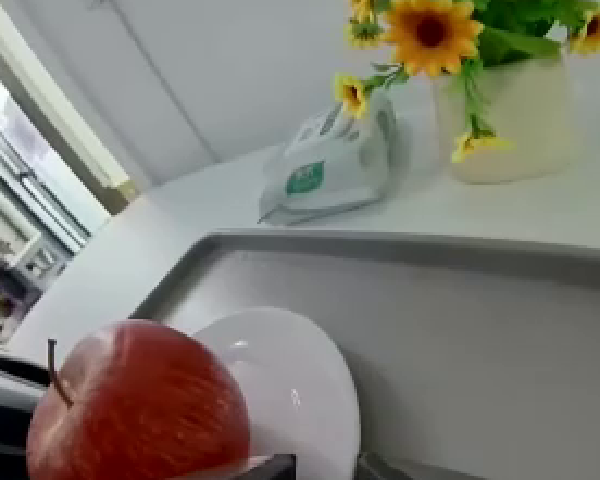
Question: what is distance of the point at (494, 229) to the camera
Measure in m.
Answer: It's roughly 0.18 m from the lens.

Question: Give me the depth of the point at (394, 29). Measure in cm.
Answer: The depth is 12 cm.

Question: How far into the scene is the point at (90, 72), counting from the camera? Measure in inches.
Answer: 31 in, roughly.

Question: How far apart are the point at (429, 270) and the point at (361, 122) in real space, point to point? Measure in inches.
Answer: About 7 in.

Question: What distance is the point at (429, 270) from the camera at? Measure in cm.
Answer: About 15 cm from the camera.

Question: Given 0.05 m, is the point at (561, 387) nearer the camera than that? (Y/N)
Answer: N.

